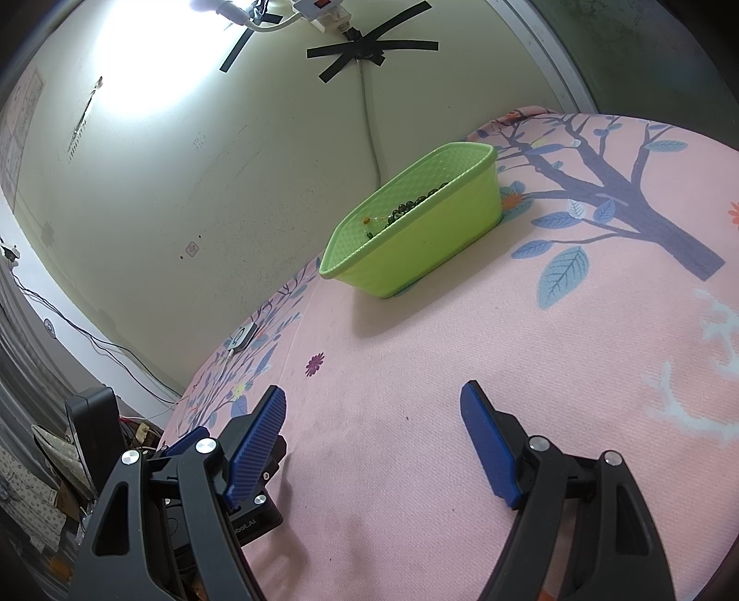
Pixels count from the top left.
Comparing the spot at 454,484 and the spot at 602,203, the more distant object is the spot at 602,203.
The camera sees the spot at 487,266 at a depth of 181 mm.
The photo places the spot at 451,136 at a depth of 398 mm.
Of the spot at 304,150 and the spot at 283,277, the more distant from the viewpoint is the spot at 283,277.
